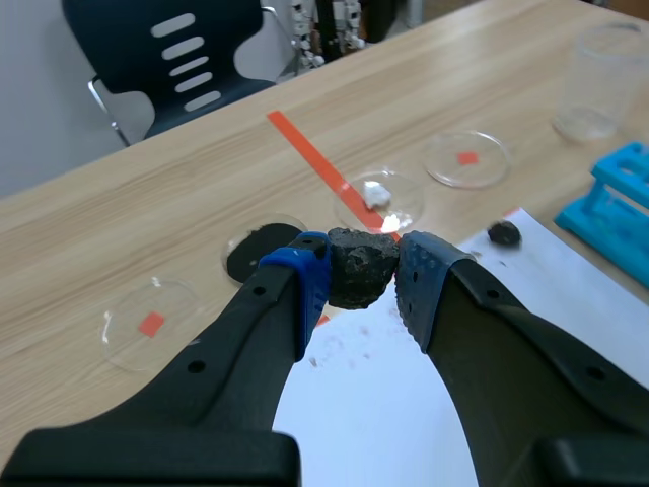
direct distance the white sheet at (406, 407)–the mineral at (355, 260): 0.185 metres
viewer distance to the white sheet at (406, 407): 0.289 metres
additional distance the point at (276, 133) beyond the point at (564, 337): 0.434 metres
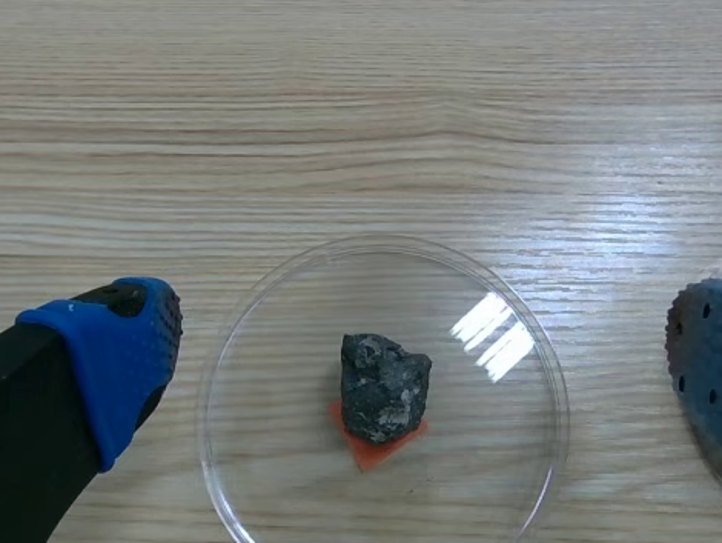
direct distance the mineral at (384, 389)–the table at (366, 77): 0.106 metres
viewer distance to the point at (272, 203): 0.184 metres
